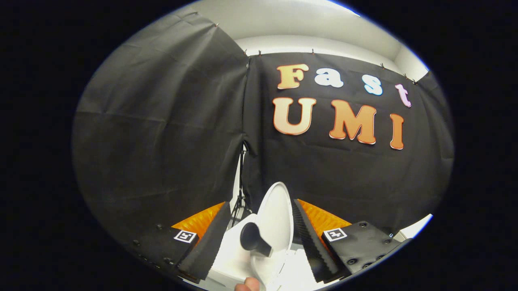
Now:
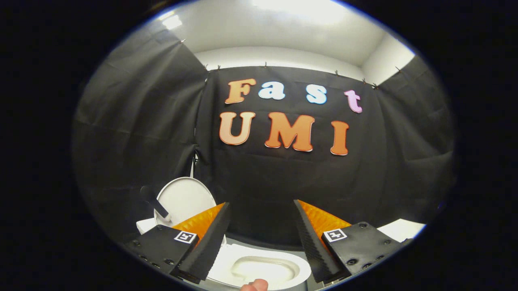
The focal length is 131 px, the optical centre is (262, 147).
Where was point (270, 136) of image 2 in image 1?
[334, 126]
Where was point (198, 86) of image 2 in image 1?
[241, 71]
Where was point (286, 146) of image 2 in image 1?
[351, 137]
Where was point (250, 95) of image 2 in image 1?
[306, 81]
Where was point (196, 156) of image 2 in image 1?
[244, 147]
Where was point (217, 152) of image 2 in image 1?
[269, 142]
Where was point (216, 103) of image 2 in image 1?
[264, 90]
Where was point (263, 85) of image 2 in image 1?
[317, 71]
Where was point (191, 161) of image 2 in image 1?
[239, 153]
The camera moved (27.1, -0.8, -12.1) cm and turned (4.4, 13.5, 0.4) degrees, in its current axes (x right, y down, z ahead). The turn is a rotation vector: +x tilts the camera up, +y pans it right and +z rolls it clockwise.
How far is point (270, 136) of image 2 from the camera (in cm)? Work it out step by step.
Match in image 1: (334, 126)
Lens distortion: too large to triangulate
Estimated depth: about 115.2 cm
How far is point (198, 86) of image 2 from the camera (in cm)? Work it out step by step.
Match in image 1: (241, 71)
Lens distortion: too large to triangulate
Estimated depth: about 117.8 cm
